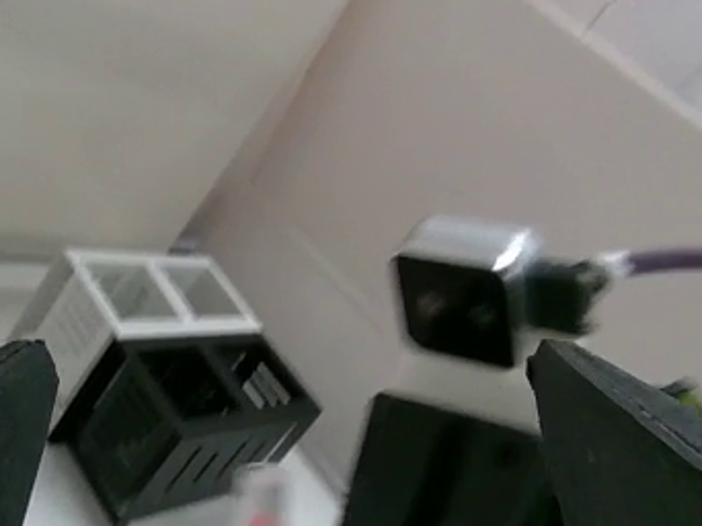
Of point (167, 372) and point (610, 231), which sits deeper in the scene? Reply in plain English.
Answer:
It would be point (610, 231).
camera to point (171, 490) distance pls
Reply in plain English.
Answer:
That's 664 millimeters.
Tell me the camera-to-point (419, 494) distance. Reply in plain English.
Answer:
I'd say 226 millimeters.
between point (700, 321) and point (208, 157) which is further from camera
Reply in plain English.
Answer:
point (208, 157)
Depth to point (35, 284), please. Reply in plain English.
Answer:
It's about 852 millimeters away.
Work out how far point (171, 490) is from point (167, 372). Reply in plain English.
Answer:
Estimated: 100 millimeters.
